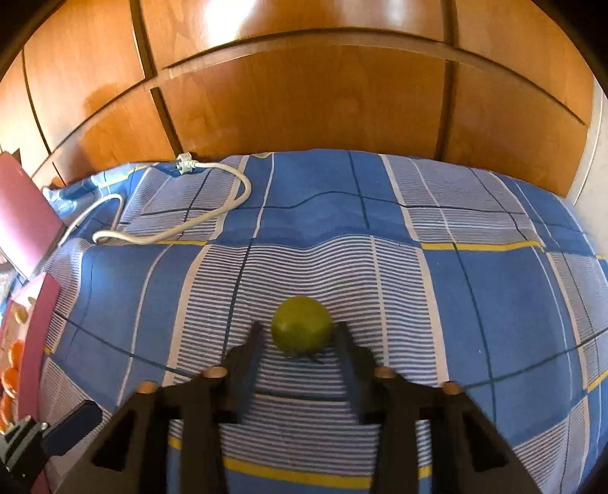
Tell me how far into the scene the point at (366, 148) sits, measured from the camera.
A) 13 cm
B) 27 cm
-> B
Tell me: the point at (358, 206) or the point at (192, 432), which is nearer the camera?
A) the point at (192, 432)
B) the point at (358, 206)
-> A
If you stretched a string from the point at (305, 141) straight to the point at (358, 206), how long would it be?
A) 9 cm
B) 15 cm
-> B
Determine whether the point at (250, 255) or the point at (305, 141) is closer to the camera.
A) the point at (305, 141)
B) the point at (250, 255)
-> B
